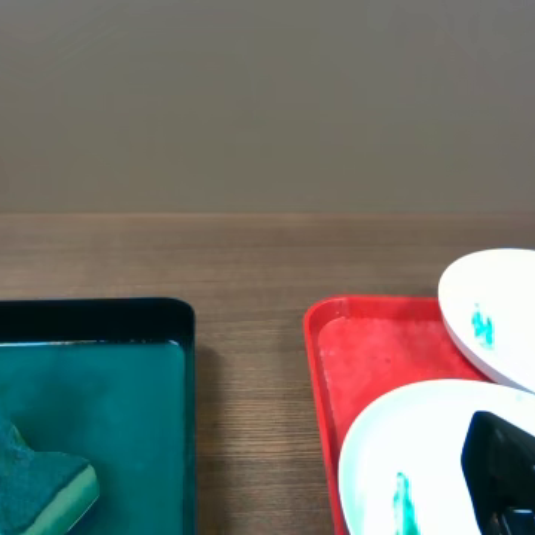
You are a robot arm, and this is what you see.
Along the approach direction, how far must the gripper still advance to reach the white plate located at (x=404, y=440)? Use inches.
6.0 in
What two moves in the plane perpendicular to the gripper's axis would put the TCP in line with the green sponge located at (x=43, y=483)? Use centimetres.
9.0 cm left, 13.0 cm down
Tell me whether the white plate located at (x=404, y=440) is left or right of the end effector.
right
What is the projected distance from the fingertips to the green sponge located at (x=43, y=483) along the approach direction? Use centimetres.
9.7 cm
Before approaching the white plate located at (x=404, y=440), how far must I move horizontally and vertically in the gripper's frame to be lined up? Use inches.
4.4 in right, 6.2 in down
